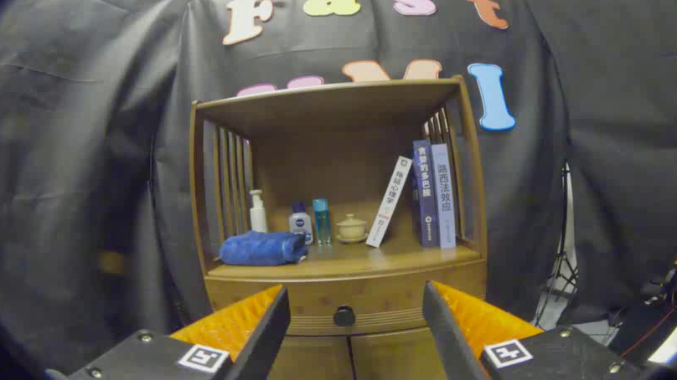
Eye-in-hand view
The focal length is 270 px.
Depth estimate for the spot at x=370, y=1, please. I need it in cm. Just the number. 90.0
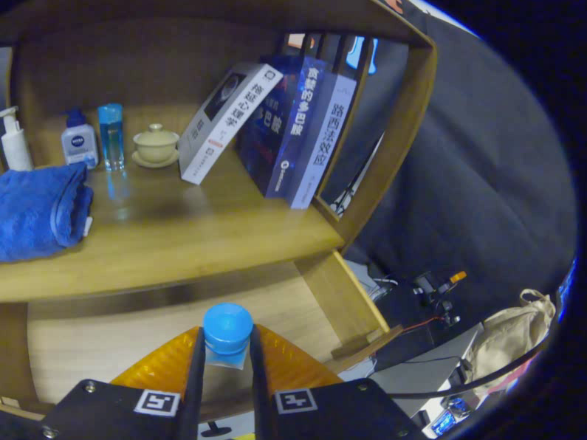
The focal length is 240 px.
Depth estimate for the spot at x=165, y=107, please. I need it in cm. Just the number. 37.5
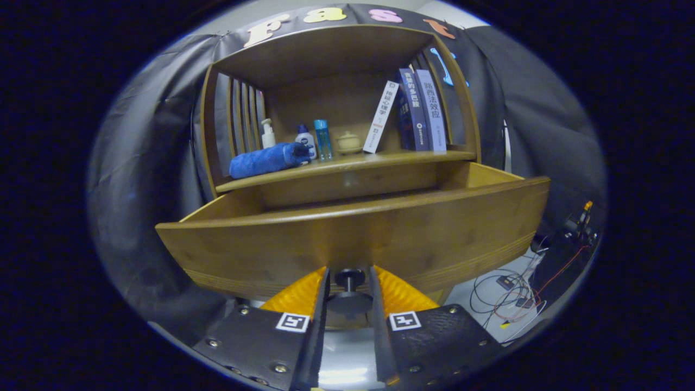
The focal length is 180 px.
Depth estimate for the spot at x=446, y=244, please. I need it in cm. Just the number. 14.2
